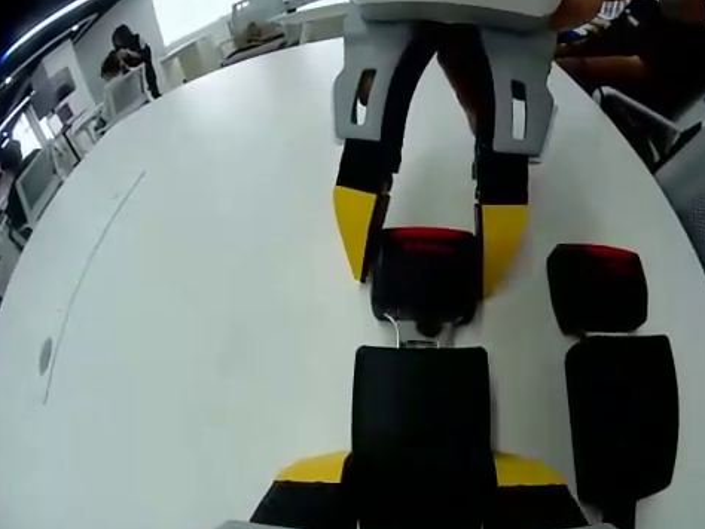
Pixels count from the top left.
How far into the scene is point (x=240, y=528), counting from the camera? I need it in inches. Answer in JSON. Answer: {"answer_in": 2.1}
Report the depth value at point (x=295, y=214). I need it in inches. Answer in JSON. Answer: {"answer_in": 8.3}
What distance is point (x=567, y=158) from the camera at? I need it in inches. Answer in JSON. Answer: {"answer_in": 8.3}
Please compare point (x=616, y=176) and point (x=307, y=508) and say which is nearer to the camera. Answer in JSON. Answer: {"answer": "point (x=307, y=508)"}
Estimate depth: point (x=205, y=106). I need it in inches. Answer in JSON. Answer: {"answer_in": 16.2}
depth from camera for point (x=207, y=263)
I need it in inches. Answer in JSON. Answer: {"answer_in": 8.0}
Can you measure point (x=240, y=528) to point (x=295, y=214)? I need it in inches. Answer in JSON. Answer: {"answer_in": 7.3}
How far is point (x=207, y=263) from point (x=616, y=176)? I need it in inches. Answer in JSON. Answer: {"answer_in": 13.0}
